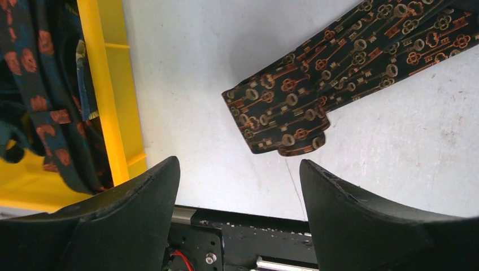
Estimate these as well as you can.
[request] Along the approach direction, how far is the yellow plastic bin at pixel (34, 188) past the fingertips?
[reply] Around 2.7 in.
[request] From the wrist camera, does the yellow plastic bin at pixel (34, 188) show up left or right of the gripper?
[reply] Left.
